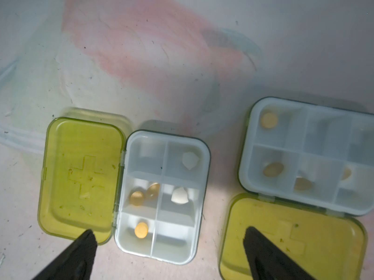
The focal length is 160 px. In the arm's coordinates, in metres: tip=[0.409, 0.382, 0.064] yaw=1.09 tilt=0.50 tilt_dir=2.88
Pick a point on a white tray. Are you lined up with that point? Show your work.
White tray: at (163, 194)
Where the gripper would land: (171, 206)
Offset right in the image ≈ -0.009 m
Offset up in the image ≈ 0.010 m
Image right, in the arm's axes = (cos(yaw), sin(yaw)) = (cos(1.09), sin(1.09)) = (0.462, 0.887)
Image up, in the arm's axes = (-sin(yaw), cos(yaw)) = (-0.887, 0.462)
Move = offset right · image right + offset up · image up = -0.009 · (0.462, 0.887) + 0.010 · (-0.887, 0.462) = (-0.013, -0.003) m
New position = tip + move = (0.409, 0.382) + (-0.013, -0.003) = (0.396, 0.379) m
Length of the move = √((-0.013)² + (-0.003)²) = 0.013 m
Lined up (within 0.02 m)? 0.013 < 0.02, so yes
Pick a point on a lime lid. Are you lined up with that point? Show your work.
Lime lid: at (81, 177)
Where the gripper would land: (171, 206)
Offset right in the image ≈ -0.086 m
Offset up in the image ≈ 0.022 m
Image right, in the arm's axes = (cos(yaw), sin(yaw)) = (cos(1.09), sin(1.09)) = (0.462, 0.887)
Image up, in the arm's axes = (-sin(yaw), cos(yaw)) = (-0.887, 0.462)
Move = offset right · image right + offset up · image up = -0.086 · (0.462, 0.887) + 0.022 · (-0.887, 0.462) = (-0.059, -0.066) m
New position = tip + move = (0.409, 0.382) + (-0.059, -0.066) = (0.350, 0.316) m
Length of the move = √((-0.059)² + (-0.066)²) = 0.089 m
Lined up (within 0.02 m)? 0.089 ≥ 0.02, so no
